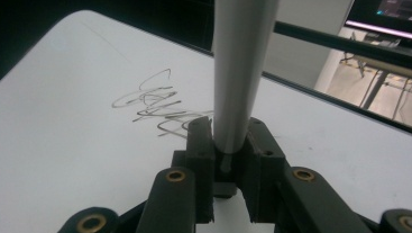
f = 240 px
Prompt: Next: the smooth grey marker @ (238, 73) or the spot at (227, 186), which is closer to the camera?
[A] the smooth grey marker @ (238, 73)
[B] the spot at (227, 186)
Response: A

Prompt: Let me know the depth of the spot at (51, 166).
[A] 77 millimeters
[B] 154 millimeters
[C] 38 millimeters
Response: B

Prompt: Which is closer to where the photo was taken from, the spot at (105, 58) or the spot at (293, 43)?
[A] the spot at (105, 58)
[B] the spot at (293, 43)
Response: A

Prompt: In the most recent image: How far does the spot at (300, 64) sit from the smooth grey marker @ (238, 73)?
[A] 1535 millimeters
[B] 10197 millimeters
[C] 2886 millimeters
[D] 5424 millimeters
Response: A

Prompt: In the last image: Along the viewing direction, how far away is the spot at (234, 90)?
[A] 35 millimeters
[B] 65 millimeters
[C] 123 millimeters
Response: B

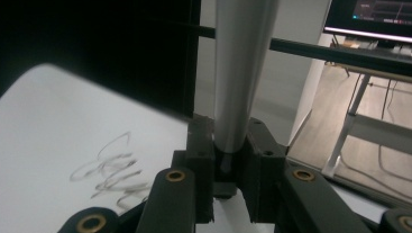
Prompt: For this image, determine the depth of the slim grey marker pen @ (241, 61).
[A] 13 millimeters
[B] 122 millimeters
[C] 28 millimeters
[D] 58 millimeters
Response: D

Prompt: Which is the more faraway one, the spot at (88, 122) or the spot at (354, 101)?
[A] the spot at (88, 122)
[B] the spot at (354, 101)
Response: B

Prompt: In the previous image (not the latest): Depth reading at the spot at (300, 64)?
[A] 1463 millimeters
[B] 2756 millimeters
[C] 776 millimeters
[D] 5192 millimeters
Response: A

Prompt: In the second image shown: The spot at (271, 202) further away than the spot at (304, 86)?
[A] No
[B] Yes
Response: A

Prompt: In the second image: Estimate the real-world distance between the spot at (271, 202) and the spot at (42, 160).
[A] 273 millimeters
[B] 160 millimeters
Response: B

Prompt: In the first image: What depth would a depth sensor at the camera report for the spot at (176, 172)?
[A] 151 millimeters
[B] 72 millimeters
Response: B

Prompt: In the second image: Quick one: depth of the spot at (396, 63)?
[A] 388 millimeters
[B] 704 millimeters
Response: B

